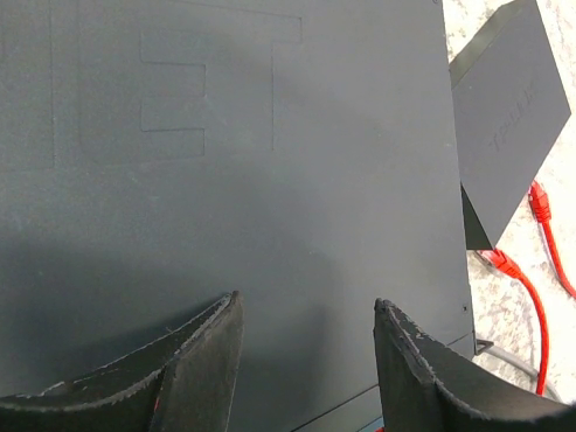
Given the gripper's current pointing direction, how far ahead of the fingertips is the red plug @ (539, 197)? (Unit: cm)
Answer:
About 18.8 cm
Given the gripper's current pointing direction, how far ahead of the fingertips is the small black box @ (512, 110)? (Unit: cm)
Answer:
About 18.5 cm
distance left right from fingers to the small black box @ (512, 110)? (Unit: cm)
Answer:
Right 12.7 cm
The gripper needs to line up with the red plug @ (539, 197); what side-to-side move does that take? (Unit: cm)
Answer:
Right 17.5 cm
